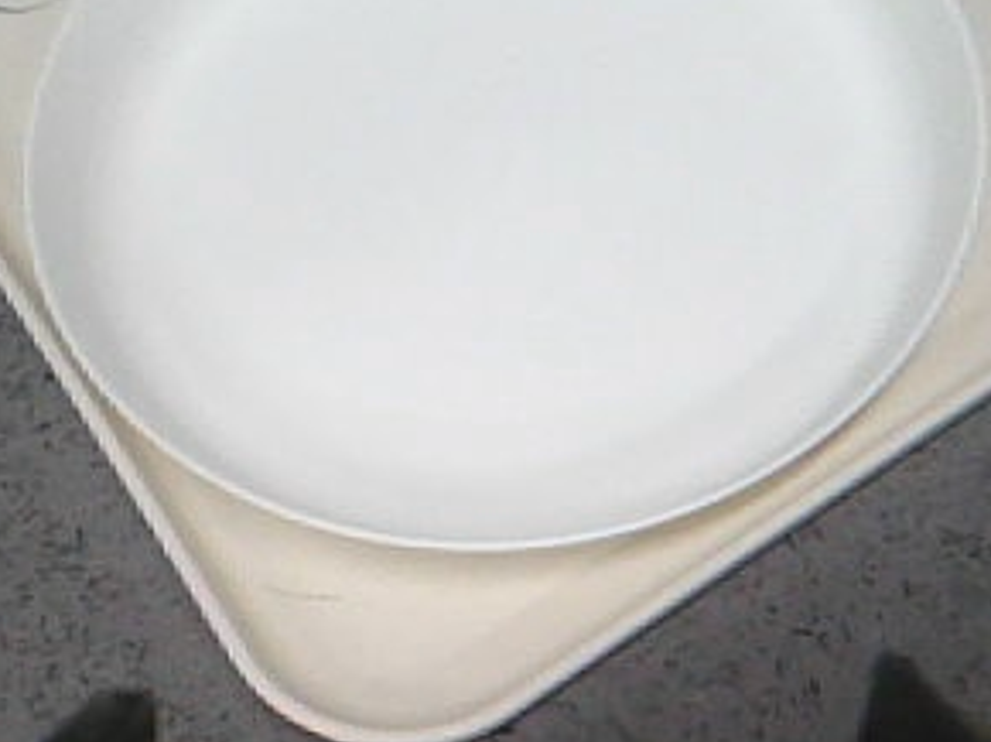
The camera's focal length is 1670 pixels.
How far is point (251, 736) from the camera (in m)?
0.286
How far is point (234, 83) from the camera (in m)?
0.349
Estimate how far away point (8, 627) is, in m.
0.299
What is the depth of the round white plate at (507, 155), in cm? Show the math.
Actual size ≈ 18.0 cm
Edge pixels: (29, 160), (979, 160)
Size in pixels = 979 − 29 = 950 px
Depth = focal length × actual size ÷ size in pixels = 1670 × 18.0 ÷ 950 = 31.6 cm
